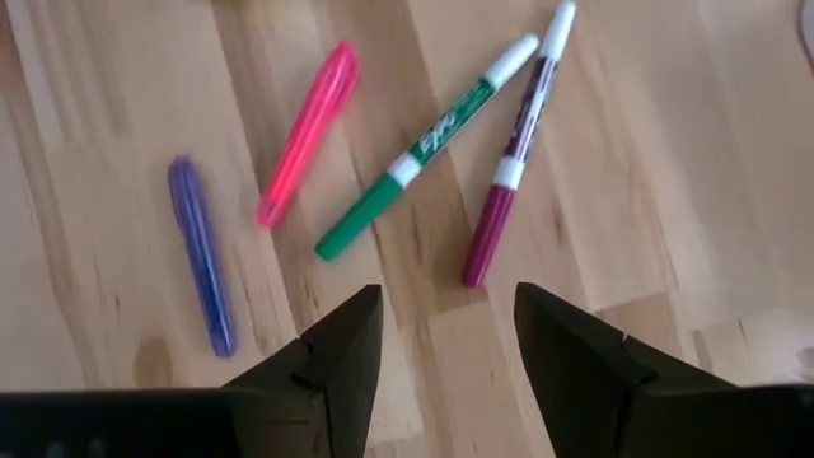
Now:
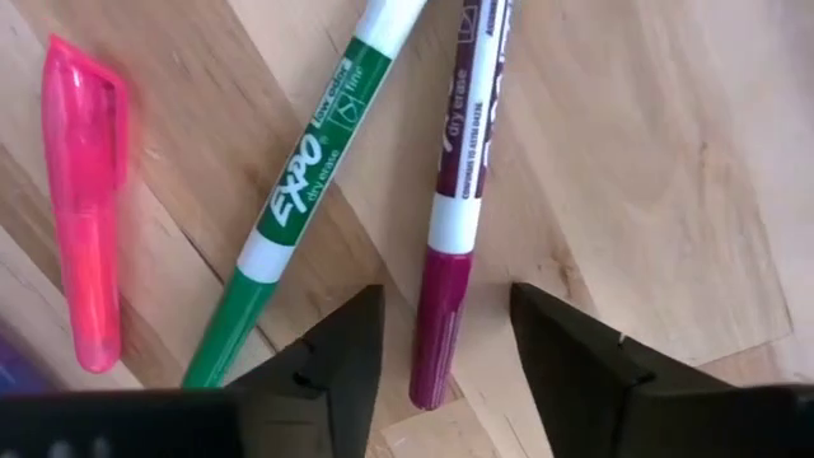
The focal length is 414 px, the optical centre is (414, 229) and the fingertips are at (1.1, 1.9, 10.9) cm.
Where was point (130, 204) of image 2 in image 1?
[329, 132]
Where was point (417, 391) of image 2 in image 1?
[467, 274]
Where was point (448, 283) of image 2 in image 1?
[501, 204]
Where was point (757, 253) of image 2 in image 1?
[658, 236]
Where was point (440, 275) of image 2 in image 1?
[497, 196]
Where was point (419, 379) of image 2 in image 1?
[470, 264]
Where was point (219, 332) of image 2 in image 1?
[353, 217]
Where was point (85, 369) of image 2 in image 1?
[261, 219]
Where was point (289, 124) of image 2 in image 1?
[432, 112]
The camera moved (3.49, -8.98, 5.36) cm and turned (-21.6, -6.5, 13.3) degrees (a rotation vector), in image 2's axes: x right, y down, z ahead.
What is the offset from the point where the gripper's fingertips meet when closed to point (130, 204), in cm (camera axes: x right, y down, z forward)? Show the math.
Match in image 1: (329, 132)
Lens distortion: small
Without the rotation = (329, 132) rotated by (21.6, 6.5, -13.3) degrees = (324, -30)
Disparity in y = -30 - 204 = -234 px
Pixels from centre = -30 - 229 = -259 px
Depth = (focal length · move down - pixels from centre · move ahead) / disparity = (414 · (-8.98) - (-259) · 5.36) / (-234) = (-3717.72 - (-1388.24)) / (-234) = -2329.48 / (-234) = 10.0 cm
Right of the camera = (x - centre x) · depth / focal length = (130 - 414) · 10.0 / 414 = -6.9 cm
Down from the camera = (y - centre y) · depth / focal length = (204 - 229) · 10.0 / 414 = -0.6 cm
Offset = (right, down, depth) - fingertips = (-6.9, -0.6, 10.0) - (1.1, 1.9, 10.9) = (-8.0, -2.5, -0.9) cm
If I closed now, would that point be between the fingertips? no
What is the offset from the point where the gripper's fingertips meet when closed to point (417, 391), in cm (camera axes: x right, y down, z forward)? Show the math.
Match in image 1: (467, 274)
Lens distortion: small
Without the rotation = (467, 274) rotated by (21.6, 6.5, -13.3) degrees = (509, 95)
Disparity in y = 95 - 391 = -296 px
Pixels from centre = 95 - 229 = -134 px
Depth = (focal length · move down - pixels from centre · move ahead) / disparity = (414 · (-8.98) - (-134) · 5.36) / (-296) = (-3717.72 - (-718.24)) / (-296) = -2999.48 / (-296) = 10.1 cm
Right of the camera = (x - centre x) · depth / focal length = (417 - 414) · 10.1 / 414 = 0.1 cm
Down from the camera = (y - centre y) · depth / focal length = (391 - 229) · 10.1 / 414 = 4.0 cm
Offset = (right, down, depth) - fingertips = (0.1, 4.0, 10.1) - (1.1, 1.9, 10.9) = (-1.0, 2.1, -0.8) cm
If I closed now, would that point be between the fingertips? maybe
